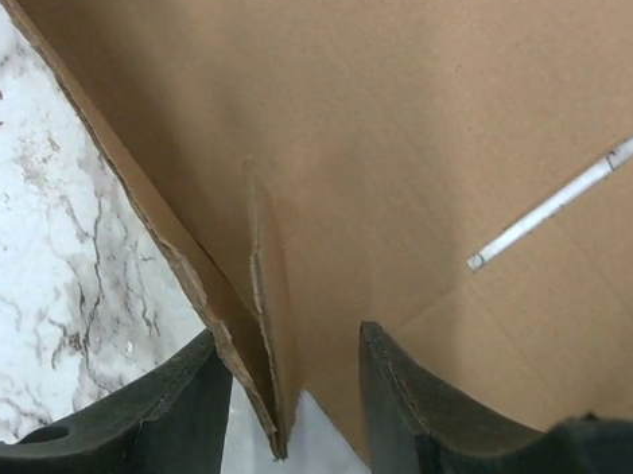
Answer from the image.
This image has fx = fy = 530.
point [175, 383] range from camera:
4 inches.
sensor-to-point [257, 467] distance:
6 inches.
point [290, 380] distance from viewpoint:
6 inches.
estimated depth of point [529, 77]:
6 inches.
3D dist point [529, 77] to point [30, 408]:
7 inches.
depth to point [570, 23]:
6 inches.
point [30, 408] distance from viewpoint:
7 inches.
